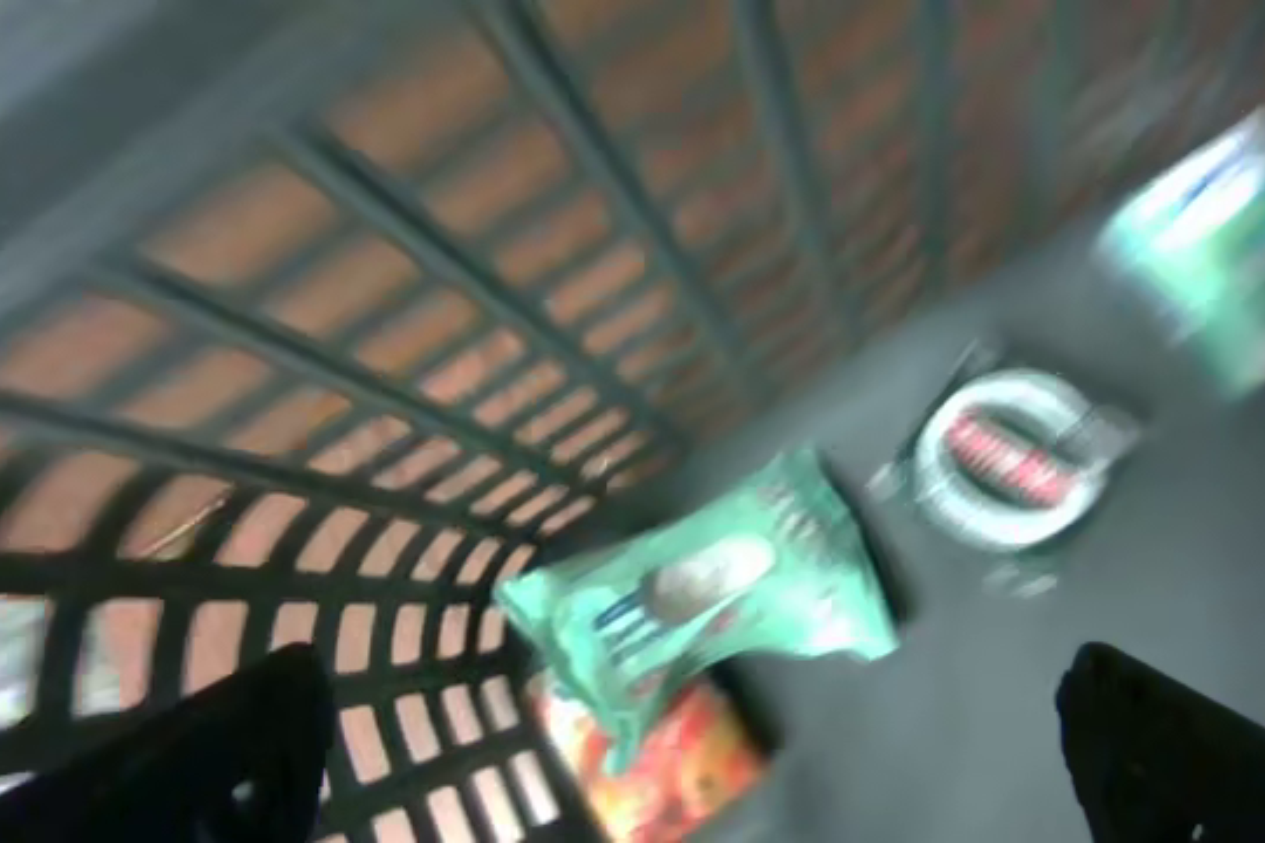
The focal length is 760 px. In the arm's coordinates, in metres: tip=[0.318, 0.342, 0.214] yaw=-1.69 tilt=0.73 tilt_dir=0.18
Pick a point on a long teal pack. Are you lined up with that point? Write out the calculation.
Long teal pack: at (741, 581)
Spot straight below the gripper: (811, 638)
Gap right in the picture ≈ -0.021 m
Gap up in the picture ≈ 0.018 m
Picture right, in the arm's axes = (cos(yaw), sin(yaw)) = (cos(-1.69), sin(-1.69)) = (-0.119, -0.993)
Picture up, in the arm's axes = (-sin(yaw), cos(yaw)) = (0.993, -0.119)
Move = gap right × picture right + gap up × picture up = -0.021 × (-0.119, -0.993) + 0.018 × (0.993, -0.119) = (0.020, 0.019) m
Goal = tip + move = (0.318, 0.342) + (0.020, 0.019) = (0.338, 0.361) m
Distance to move = √(0.020² + 0.019²) = 0.028 m
Lined up (within 0.02 m)? 0.028 ≥ 0.02, so no
